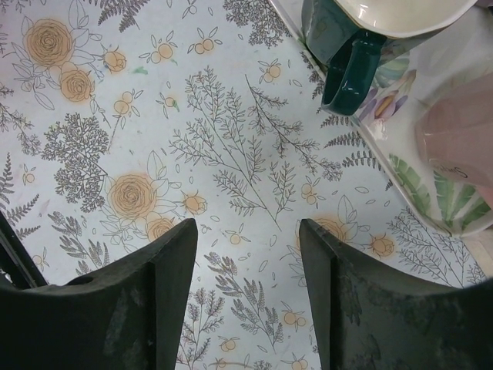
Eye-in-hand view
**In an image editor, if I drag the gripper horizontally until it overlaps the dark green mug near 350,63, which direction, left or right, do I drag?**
Right

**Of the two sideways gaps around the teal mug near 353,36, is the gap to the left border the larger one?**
Yes

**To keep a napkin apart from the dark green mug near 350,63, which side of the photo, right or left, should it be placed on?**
Left

